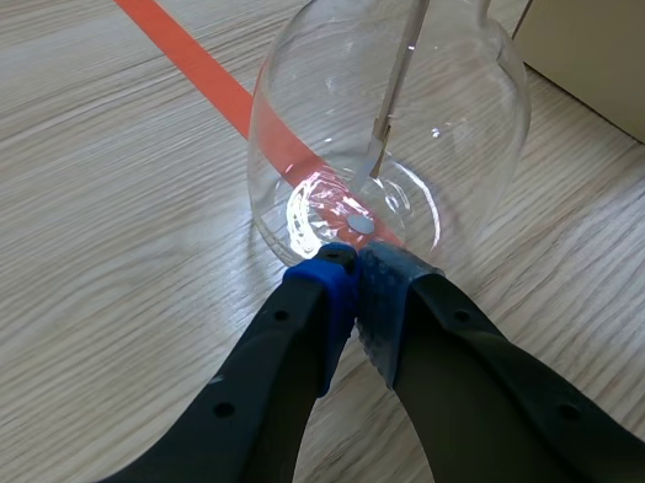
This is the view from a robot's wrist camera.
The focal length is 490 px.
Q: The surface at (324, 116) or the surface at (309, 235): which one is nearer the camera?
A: surface at (324, 116)
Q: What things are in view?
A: A clear rounded vessel with a thin stick-like item, an orange-red strip, a wood-grain surface, part of a tan object and a black gripper with blue tips.
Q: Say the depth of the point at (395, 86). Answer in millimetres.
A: 126
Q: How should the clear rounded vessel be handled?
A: Grip it gently and keep it steady, as it may be fragile.
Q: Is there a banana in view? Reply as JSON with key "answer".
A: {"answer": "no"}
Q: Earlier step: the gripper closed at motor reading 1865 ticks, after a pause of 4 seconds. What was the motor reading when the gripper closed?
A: The motor reading was 1865 ticks.
